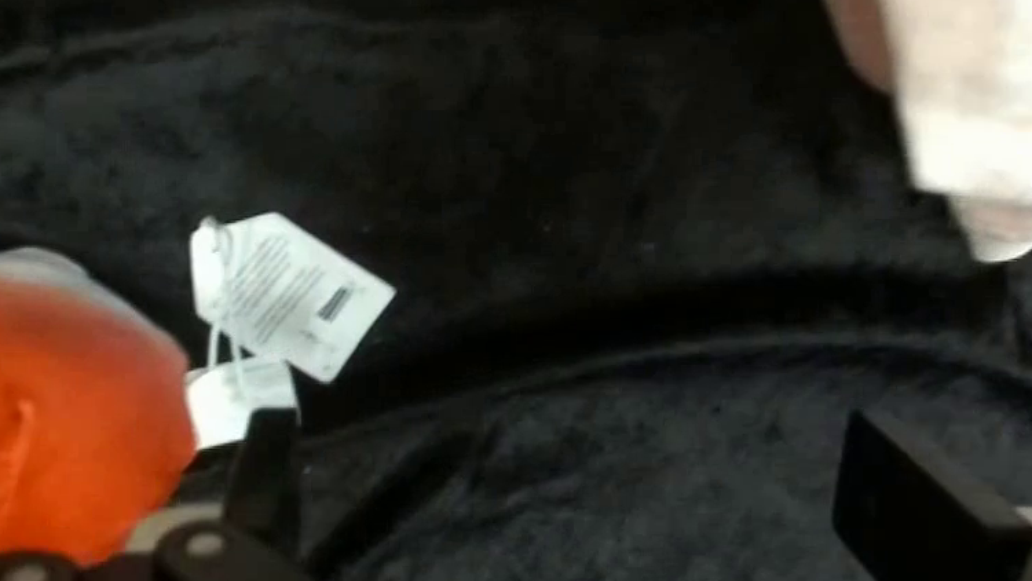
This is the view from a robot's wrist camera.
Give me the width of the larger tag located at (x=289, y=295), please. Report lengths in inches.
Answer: The larger tag located at (x=289, y=295): about 1.4 inches.
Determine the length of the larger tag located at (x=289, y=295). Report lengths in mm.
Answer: Best guess, 54 millimeters.
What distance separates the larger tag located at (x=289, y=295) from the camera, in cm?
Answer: About 27.3 centimeters.
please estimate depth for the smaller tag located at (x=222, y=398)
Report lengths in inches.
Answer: The depth is 10.1 inches.
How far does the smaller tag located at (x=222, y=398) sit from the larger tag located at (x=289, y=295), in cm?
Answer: roughly 3.5 centimeters
